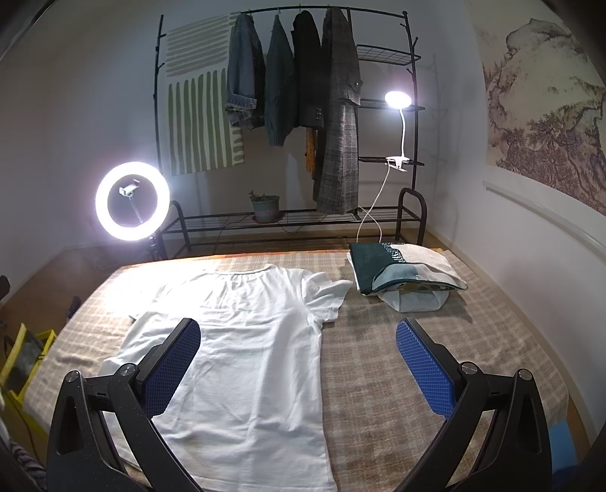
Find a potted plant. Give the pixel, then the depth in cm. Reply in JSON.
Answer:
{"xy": [265, 206], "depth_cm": 114.6}

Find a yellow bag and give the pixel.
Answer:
[26, 351]

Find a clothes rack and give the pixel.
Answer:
(407, 75)

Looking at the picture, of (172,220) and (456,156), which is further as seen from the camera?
(172,220)

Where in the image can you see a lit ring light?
(133, 201)

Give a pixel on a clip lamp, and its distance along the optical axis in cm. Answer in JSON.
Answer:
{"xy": [397, 100], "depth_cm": 72.2}

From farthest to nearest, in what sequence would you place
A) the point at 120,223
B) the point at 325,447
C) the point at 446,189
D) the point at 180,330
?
1. the point at 446,189
2. the point at 120,223
3. the point at 325,447
4. the point at 180,330

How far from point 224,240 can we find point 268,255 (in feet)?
3.072

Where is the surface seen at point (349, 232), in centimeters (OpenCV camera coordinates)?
(33.1, -12.7, 154.8)

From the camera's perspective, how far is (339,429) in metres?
0.229

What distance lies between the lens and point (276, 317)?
0.419m

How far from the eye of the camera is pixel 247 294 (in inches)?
19.61

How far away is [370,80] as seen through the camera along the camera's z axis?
3.812ft

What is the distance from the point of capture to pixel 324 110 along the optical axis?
786mm

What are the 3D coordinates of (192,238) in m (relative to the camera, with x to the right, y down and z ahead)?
(-0.766, -0.094, 1.537)

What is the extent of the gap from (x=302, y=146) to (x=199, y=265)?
43.21 inches

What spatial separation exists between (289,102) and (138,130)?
1.293 metres

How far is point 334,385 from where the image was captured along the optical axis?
11.56 inches

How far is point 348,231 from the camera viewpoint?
1561mm

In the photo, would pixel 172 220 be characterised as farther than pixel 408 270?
Yes

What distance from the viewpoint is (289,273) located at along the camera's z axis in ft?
1.830

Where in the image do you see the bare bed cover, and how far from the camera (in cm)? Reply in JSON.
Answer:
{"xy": [379, 358], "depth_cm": 32.9}

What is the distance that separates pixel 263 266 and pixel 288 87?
695mm
